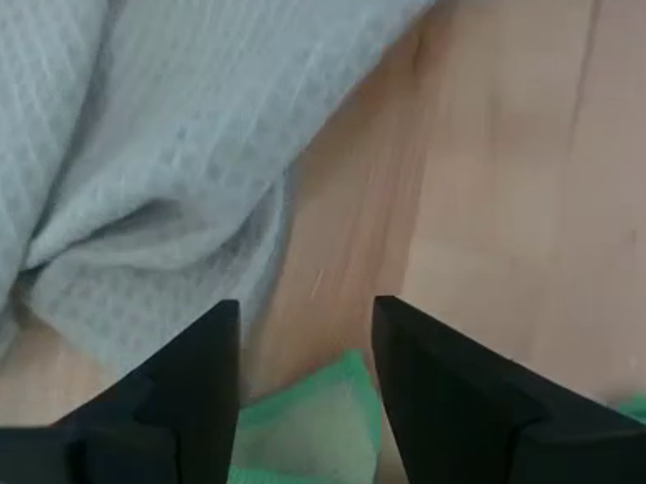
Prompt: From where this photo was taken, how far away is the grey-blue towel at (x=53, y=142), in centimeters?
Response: 17.7 cm

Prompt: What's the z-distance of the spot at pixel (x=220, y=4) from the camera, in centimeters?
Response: 19.2 cm

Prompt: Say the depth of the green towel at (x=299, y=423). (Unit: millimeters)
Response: 178 mm

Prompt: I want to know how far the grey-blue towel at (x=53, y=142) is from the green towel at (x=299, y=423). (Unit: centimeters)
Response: 12.9 cm

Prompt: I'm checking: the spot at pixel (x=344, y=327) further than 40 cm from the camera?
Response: Nope

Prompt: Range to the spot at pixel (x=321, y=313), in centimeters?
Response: 18.2 cm

